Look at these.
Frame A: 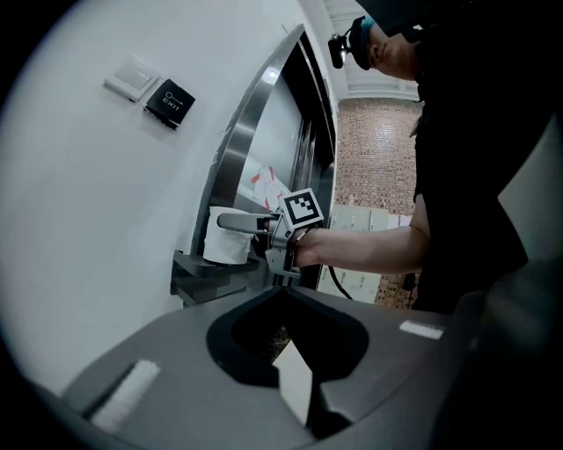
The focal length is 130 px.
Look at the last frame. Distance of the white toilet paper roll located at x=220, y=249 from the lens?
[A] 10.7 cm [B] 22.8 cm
B
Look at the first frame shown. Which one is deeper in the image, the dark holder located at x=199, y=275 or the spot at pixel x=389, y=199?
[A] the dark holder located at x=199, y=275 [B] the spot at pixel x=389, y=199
B
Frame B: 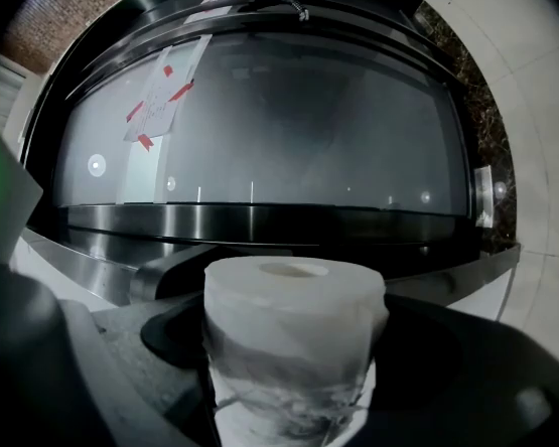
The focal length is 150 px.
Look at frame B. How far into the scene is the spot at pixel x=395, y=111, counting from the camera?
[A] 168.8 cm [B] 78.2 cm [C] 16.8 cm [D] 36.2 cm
D
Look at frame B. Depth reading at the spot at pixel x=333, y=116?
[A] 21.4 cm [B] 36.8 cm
B
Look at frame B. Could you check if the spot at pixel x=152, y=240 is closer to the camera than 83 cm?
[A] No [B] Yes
B
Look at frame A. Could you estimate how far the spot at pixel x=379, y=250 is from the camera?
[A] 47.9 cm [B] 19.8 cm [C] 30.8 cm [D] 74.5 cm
B
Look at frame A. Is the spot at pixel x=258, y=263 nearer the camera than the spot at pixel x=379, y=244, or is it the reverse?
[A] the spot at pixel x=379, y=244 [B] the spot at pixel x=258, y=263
A
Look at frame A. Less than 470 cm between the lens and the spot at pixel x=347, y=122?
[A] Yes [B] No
A
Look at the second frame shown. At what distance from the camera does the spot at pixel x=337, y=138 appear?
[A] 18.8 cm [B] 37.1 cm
B
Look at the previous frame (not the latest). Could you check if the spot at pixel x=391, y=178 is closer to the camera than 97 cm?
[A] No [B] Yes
A
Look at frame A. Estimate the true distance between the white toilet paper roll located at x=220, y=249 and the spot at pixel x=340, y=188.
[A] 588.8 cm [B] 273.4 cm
B
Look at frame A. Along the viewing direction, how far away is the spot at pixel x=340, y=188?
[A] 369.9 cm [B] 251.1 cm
B
